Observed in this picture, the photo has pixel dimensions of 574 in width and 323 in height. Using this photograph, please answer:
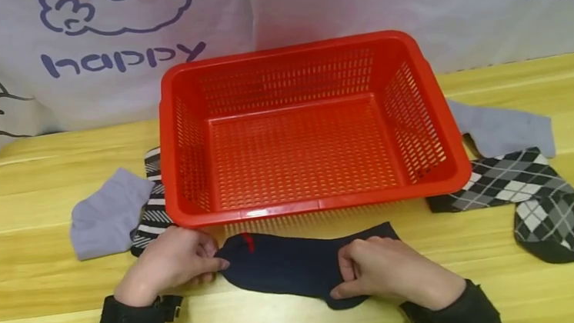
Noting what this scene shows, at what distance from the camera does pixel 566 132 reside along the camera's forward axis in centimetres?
58.7

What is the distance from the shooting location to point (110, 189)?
1.825 ft

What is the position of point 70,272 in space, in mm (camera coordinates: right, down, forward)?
(-302, 171, 502)

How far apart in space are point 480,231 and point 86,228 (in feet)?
1.760

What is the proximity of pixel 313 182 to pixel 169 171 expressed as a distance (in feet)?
0.692

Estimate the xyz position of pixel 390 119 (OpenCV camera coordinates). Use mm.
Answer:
(150, -68, 589)

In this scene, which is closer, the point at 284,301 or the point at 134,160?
the point at 284,301

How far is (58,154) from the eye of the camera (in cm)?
61.1

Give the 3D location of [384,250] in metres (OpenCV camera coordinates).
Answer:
(0.104, 0.106, 0.419)

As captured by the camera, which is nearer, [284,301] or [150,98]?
[284,301]

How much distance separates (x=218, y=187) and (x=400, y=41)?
0.332 metres

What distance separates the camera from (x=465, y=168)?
0.453m

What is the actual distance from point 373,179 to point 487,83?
262mm

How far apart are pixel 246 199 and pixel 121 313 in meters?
0.246

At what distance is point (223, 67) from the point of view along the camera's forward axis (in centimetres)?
54.6

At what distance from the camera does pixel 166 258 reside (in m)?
0.397

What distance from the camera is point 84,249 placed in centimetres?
50.7

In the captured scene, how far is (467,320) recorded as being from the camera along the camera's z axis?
35.6 centimetres

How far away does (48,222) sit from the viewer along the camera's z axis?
0.536 meters

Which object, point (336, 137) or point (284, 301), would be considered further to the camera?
point (336, 137)

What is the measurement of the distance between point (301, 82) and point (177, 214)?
304mm
